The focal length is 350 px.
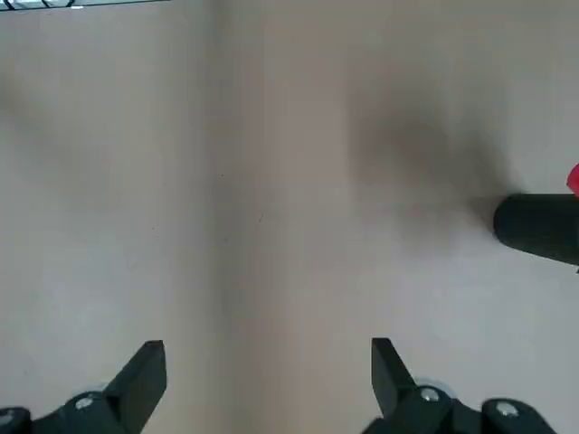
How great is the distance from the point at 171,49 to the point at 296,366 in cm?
59.5

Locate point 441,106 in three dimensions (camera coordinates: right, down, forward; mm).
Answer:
(254, -190, 589)

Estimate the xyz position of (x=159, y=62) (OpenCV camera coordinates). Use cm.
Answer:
(-22.1, -26.3, 58.8)

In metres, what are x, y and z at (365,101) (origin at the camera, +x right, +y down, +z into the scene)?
(0.127, -0.197, 0.589)

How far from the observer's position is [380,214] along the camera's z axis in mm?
606

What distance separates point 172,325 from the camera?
2.065 feet

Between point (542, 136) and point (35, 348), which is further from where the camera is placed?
point (35, 348)

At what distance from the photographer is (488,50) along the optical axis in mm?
580

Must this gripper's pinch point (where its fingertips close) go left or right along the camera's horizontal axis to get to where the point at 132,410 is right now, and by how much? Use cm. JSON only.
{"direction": "left", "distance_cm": 4.2}

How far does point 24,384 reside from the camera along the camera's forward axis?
0.642m

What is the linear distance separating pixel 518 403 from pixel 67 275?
2.315ft

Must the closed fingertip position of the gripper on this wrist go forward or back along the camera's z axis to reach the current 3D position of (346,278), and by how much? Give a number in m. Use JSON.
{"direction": "forward", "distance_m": 0.462}

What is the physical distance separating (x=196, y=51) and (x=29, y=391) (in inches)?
26.99

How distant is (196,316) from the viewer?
62.8cm

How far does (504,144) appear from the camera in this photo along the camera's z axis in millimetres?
593

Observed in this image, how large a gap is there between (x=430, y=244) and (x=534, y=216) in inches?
6.34

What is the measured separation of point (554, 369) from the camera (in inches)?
24.65

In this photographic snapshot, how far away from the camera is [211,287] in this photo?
62.3 cm

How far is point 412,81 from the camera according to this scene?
0.586 metres

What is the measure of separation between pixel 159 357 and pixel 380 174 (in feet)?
1.719

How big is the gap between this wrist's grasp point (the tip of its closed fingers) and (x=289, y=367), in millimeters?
524

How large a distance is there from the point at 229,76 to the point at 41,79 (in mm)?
322

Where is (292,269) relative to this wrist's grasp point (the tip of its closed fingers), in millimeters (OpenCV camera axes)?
(12, 36, 462)
